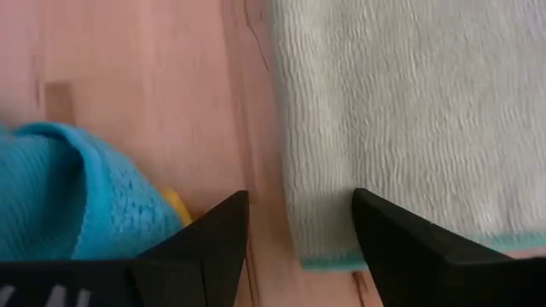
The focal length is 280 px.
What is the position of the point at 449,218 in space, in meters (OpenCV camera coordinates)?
(0.069, 0.026, 0.109)

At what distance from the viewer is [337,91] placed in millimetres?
115

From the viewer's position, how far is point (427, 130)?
0.369 ft

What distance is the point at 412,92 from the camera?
11.4cm

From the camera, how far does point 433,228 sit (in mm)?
72

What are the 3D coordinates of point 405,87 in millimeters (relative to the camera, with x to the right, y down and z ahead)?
(53, -28, 114)

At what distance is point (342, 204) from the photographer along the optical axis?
0.108 meters

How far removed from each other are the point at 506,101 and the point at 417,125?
38 millimetres

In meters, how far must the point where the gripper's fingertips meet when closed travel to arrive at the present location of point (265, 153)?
0.025

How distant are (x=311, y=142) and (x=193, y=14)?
0.076 m

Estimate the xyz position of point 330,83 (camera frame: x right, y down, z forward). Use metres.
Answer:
(0.022, -0.029, 0.115)

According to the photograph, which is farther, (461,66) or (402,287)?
(461,66)

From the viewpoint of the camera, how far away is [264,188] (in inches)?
4.43

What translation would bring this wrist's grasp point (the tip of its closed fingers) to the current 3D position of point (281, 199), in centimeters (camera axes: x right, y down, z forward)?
(-0.9, 0.0, 0.3)

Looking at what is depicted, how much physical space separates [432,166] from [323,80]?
0.185 ft

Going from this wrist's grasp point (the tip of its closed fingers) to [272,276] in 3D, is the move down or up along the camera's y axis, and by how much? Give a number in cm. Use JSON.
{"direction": "down", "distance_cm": 3.0}

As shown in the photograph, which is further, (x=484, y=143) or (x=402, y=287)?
(x=484, y=143)

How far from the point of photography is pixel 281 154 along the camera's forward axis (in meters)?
0.112

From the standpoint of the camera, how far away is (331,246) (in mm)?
106

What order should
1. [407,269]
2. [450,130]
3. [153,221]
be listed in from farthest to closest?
1. [450,130]
2. [153,221]
3. [407,269]

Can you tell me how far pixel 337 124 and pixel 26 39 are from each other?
14.1 cm

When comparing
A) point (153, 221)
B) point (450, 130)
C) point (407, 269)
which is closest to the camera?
point (407, 269)

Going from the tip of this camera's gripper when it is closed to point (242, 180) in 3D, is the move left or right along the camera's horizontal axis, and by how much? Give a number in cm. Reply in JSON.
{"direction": "left", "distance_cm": 2.5}

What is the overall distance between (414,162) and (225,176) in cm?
7.7

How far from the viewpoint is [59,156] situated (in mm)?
98

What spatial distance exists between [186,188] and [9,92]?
0.089 m

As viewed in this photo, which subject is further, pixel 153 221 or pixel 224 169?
pixel 224 169
